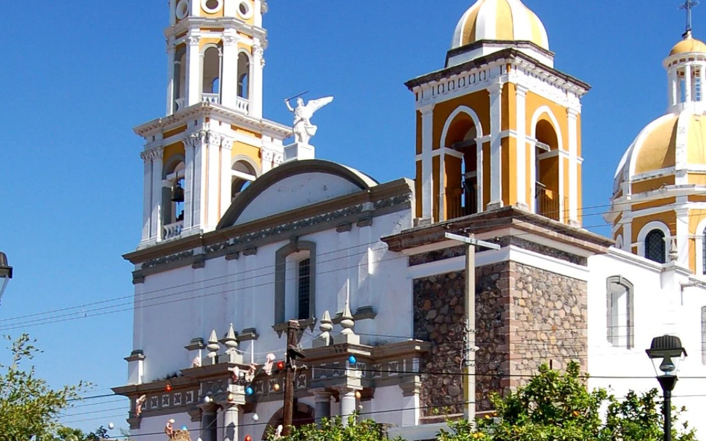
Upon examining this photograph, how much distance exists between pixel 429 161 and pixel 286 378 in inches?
282

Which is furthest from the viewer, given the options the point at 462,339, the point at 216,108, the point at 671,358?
the point at 216,108

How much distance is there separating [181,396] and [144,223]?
18.8ft

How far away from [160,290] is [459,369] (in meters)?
11.2

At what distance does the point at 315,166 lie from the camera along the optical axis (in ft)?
112

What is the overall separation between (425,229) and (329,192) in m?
4.03

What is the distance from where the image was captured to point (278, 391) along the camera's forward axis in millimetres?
33075

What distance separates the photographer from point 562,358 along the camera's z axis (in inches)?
1177

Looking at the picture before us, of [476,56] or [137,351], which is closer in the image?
[476,56]

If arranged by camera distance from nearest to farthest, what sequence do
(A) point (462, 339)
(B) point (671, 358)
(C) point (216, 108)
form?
(B) point (671, 358) < (A) point (462, 339) < (C) point (216, 108)

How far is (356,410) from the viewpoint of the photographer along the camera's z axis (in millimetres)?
29810

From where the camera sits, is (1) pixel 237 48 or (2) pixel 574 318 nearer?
(2) pixel 574 318

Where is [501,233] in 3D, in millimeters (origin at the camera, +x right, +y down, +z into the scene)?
(3121, 274, 29362)

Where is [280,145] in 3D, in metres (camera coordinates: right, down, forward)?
(-2.08, -2.15, 40.18)

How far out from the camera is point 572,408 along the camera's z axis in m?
20.6

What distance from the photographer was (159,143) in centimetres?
3940

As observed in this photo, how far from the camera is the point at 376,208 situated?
32.3 metres

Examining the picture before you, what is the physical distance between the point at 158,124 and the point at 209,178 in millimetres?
2591

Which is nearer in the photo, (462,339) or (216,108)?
(462,339)

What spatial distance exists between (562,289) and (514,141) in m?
3.37

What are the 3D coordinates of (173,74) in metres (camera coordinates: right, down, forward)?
(-5.08, -4.14, 39.64)

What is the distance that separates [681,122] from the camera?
147 ft

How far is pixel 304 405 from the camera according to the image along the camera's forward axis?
106 ft
